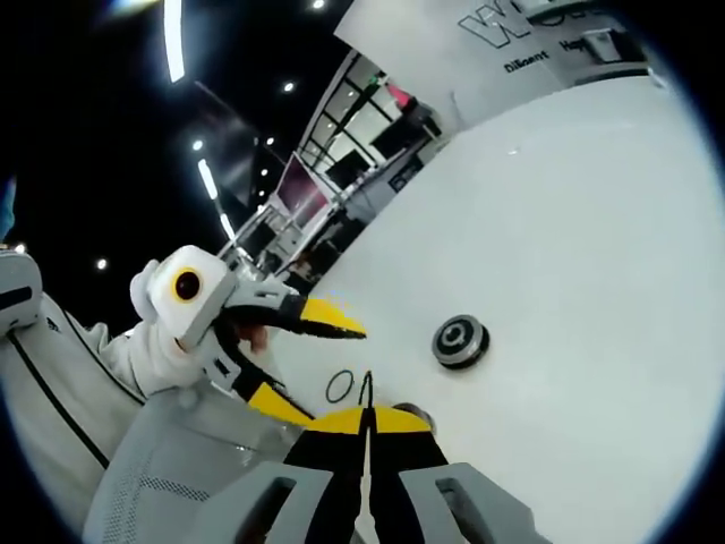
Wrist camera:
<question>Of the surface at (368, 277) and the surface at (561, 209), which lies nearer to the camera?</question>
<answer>surface at (561, 209)</answer>
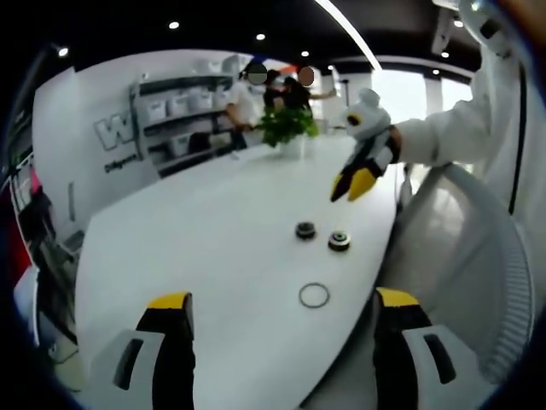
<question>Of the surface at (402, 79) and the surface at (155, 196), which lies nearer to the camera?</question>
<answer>surface at (155, 196)</answer>
